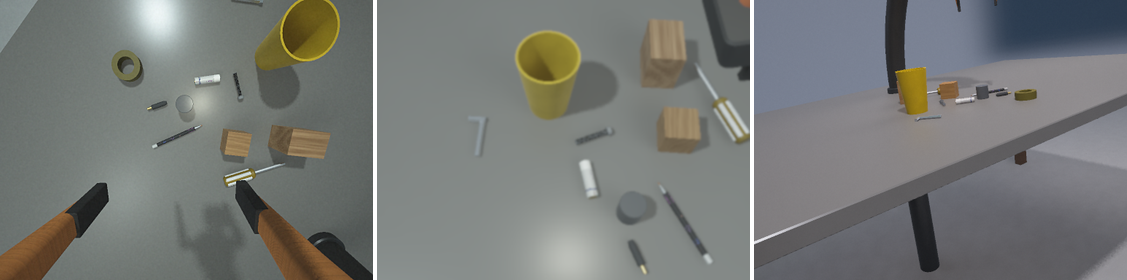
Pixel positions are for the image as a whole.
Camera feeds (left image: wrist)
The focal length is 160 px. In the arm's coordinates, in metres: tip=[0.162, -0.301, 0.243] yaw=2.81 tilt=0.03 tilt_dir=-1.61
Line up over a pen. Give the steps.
Pen: pixel (175, 136)
Where the gripper would land: (181, 136)
Error right in the picture ≈ -0.011 m
Error up in the picture ≈ 0.001 m
Picture right, in the arm's axes = (cos(yaw), sin(yaw)) = (cos(2.81), sin(2.81)) = (-0.946, 0.326)
Picture up, in the arm's axes = (-sin(yaw), cos(yaw)) = (-0.326, -0.946)
Move = error right · picture right + error up · picture up = -0.011 · (-0.946, 0.326) + 0.001 · (-0.326, -0.946) = (0.010, -0.005) m
Goal = tip + move = (0.162, -0.301) + (0.010, -0.005) = (0.172, -0.306) m
Distance to move = √(0.010² + (-0.005)²) = 0.011 m
Already lined up (within 0.02 m)? 0.011 < 0.02, so yes
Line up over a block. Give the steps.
Block: pixel (235, 142)
Where the gripper would land: (181, 136)
Error right in the picture ≈ 0.106 m
Error up in the picture ≈ -0.007 m
Picture right, in the arm's axes = (cos(yaw), sin(yaw)) = (cos(2.81), sin(2.81)) = (-0.946, 0.326)
Picture up, in the arm's axes = (-sin(yaw), cos(yaw)) = (-0.326, -0.946)
Move = error right · picture right + error up · picture up = 0.106 · (-0.946, 0.326) + (-0.007) · (-0.326, -0.946) = (-0.098, 0.041) m
Goal = tip + move = (0.162, -0.301) + (-0.098, 0.041) = (0.064, -0.260) m
Distance to move = √((-0.098)² + 0.041²) = 0.106 m
Already lined up (within 0.02 m)? 0.106 ≥ 0.02, so no
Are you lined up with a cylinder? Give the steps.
Cylinder: pixel (184, 104)
Where the gripper would land: (181, 136)
Error right in the picture ≈ 0.009 m
Error up in the picture ≈ 0.068 m
Picture right, in the arm's axes = (cos(yaw), sin(yaw)) = (cos(2.81), sin(2.81)) = (-0.946, 0.326)
Picture up, in the arm's axes = (-sin(yaw), cos(yaw)) = (-0.326, -0.946)
Move = error right · picture right + error up · picture up = 0.009 · (-0.946, 0.326) + 0.068 · (-0.326, -0.946) = (-0.031, -0.061) m
Goal = tip + move = (0.162, -0.301) + (-0.031, -0.061) = (0.131, -0.362) m
Distance to move = √((-0.031)² + (-0.061)²) = 0.068 m
Lined up (within 0.02 m)? 0.068 ≥ 0.02, so no
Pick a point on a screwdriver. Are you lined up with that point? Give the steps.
Screwdriver: pixel (246, 174)
Where the gripper would land: (181, 136)
Error right in the picture ≈ 0.139 m
Error up in the picture ≈ -0.082 m
Picture right, in the arm's axes = (cos(yaw), sin(yaw)) = (cos(2.81), sin(2.81)) = (-0.946, 0.326)
Picture up, in the arm's axes = (-sin(yaw), cos(yaw)) = (-0.326, -0.946)
Move = error right · picture right + error up · picture up = 0.139 · (-0.946, 0.326) + (-0.082) · (-0.326, -0.946) = (-0.105, 0.123) m
Goal = tip + move = (0.162, -0.301) + (-0.105, 0.123) = (0.057, -0.178) m
Distance to move = √((-0.105)² + 0.123²) = 0.162 m
Lined up (within 0.02 m)? 0.162 ≥ 0.02, so no
